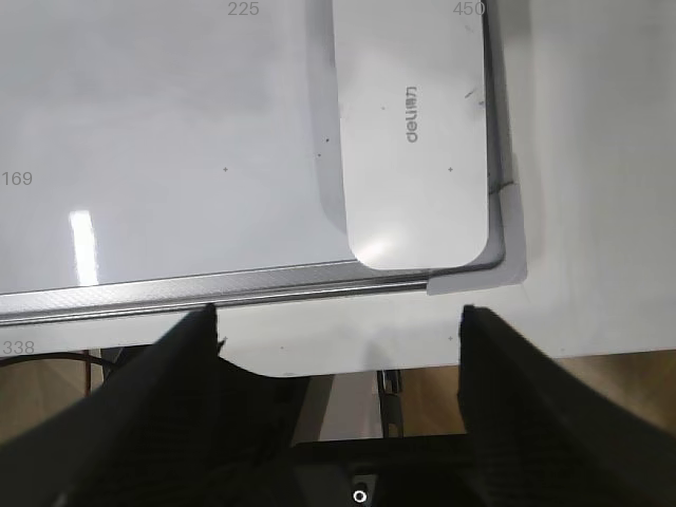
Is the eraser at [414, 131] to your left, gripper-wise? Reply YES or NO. NO
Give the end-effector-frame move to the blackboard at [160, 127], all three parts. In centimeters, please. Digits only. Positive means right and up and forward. (-8, +1, +16)
